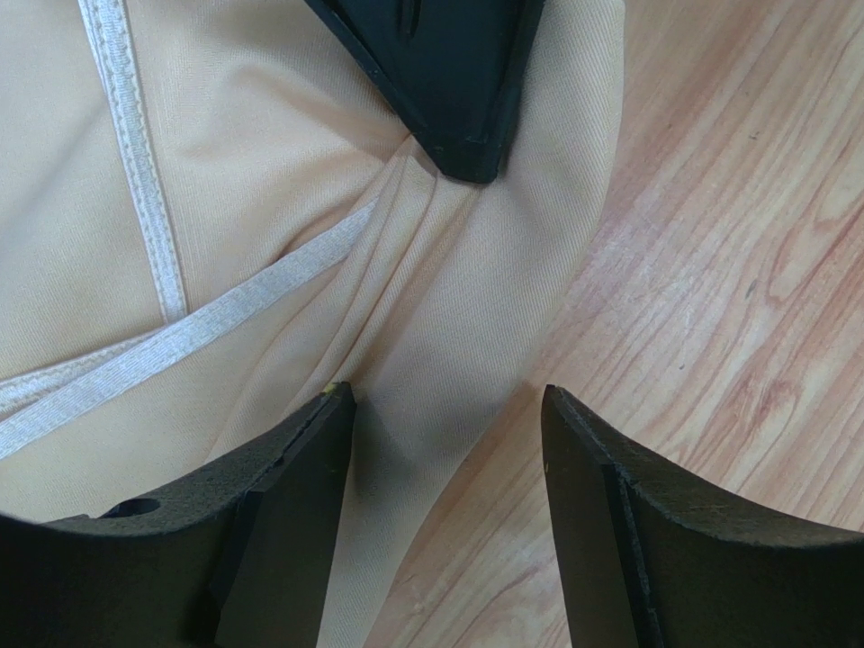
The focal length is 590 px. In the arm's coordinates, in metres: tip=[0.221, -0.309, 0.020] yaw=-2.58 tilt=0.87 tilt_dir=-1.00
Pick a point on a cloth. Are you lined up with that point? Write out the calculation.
Cloth: at (11, 282)
Going straight down, the gripper lands at: (446, 402)
Error right in the image ≈ -0.121 m
Error up in the image ≈ 0.031 m
Image right, in the arm's axes = (cos(yaw), sin(yaw)) = (cos(-2.58), sin(-2.58)) = (-0.846, -0.533)
Image up, in the arm's axes = (-sin(yaw), cos(yaw)) = (0.533, -0.846)
Move = error right · image right + error up · image up = -0.121 · (-0.846, -0.533) + 0.031 · (0.533, -0.846) = (0.119, 0.038) m
Target = tip + move = (0.221, -0.309) + (0.119, 0.038) = (0.340, -0.271) m
Length of the move = √(0.119² + 0.038²) = 0.125 m
Lined up (within 0.02 m)? 0.125 ≥ 0.02, so no
